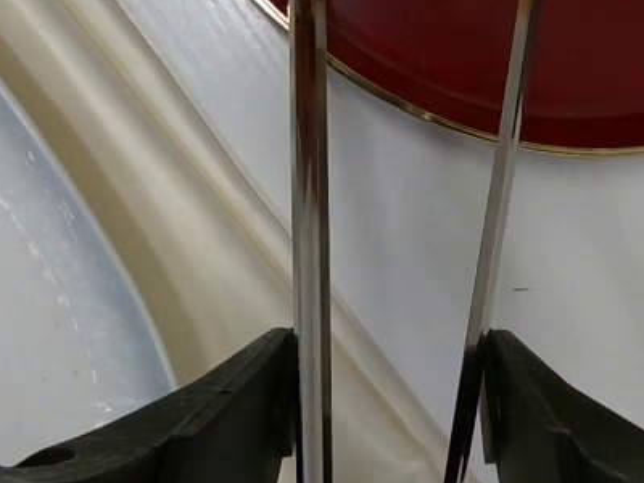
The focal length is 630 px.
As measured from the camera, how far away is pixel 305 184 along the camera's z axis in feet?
0.73

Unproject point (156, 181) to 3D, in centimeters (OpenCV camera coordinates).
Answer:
(-5.3, -1.9, 21.5)

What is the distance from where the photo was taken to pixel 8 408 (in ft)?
0.76

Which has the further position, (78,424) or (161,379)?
(78,424)

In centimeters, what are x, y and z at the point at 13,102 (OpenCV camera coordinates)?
(-8.4, -3.8, 18.8)

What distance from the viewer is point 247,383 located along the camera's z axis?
0.11 meters

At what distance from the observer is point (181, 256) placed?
0.723 feet

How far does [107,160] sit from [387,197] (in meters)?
0.09

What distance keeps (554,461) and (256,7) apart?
0.18 meters

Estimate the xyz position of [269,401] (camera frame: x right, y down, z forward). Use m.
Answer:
(-0.010, 0.032, 0.127)

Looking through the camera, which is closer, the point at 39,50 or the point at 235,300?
the point at 39,50

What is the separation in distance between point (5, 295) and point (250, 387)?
0.14 meters

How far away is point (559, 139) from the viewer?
20.6 cm

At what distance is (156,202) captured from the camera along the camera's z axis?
0.22m

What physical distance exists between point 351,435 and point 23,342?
0.12 metres

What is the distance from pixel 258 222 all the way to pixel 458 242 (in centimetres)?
7.3

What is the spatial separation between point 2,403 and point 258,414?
150 millimetres

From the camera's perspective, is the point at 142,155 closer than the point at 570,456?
No

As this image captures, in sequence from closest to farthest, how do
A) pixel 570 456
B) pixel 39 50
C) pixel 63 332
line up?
pixel 570 456 < pixel 39 50 < pixel 63 332

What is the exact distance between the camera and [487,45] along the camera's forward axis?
21.0cm

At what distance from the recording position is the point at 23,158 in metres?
0.20

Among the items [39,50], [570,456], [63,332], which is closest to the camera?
[570,456]

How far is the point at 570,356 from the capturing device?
0.24 meters
